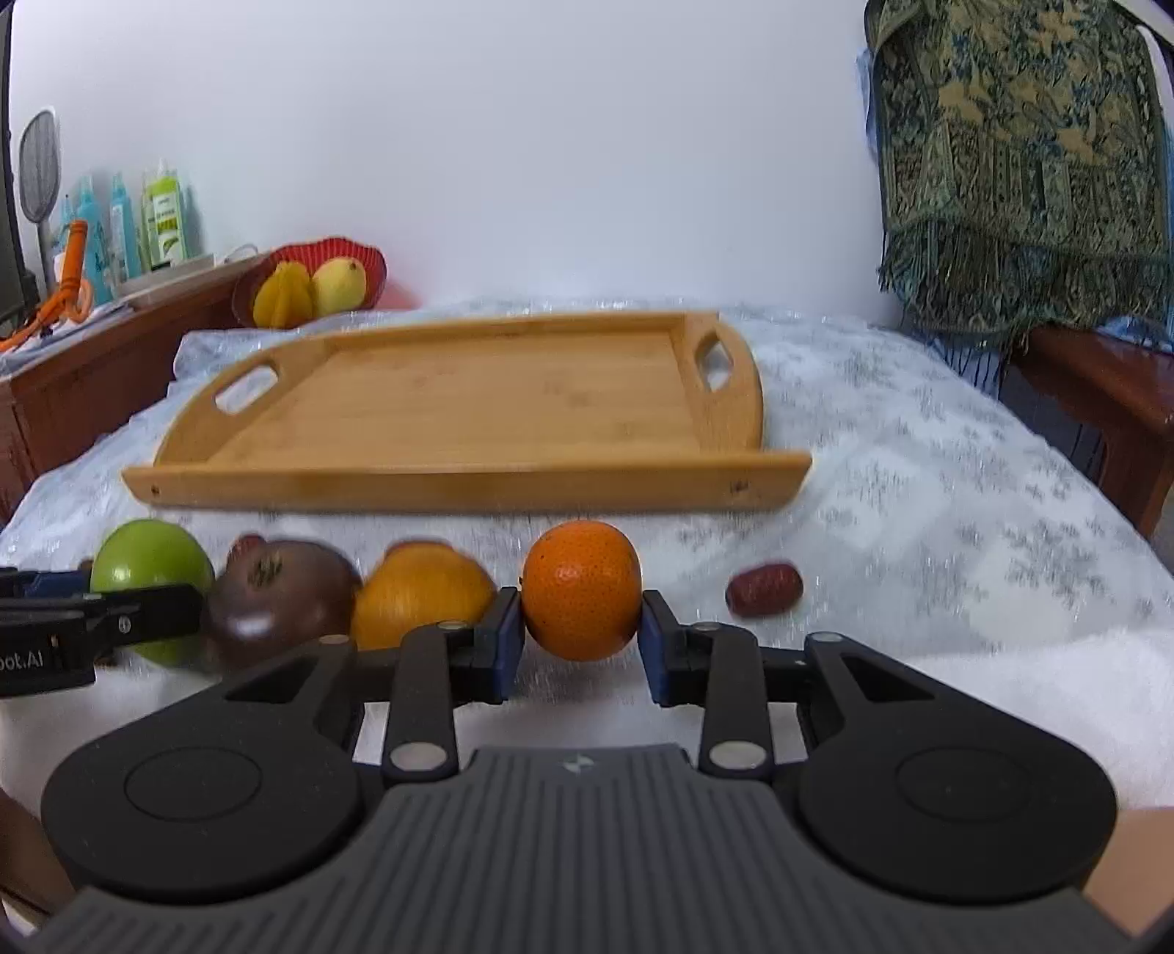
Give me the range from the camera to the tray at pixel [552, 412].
31.3 centimetres.
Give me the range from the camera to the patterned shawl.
43.5 centimetres.
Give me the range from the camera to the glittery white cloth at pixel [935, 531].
21.5 centimetres.
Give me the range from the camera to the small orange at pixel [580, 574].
12.1 centimetres.
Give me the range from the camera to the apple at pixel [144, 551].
15.7 centimetres.
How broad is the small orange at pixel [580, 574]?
2.8 centimetres.
